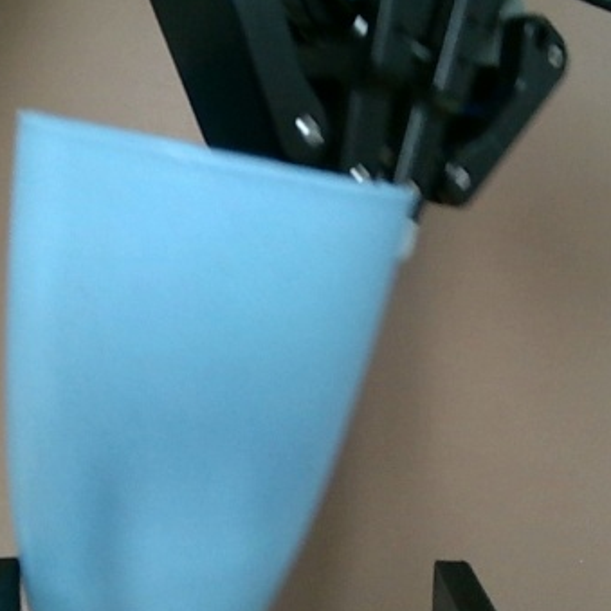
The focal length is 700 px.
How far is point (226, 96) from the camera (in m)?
0.157
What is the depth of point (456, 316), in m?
0.565
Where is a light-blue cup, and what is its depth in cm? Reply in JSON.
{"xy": [199, 291], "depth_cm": 11.9}
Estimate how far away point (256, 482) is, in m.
0.136
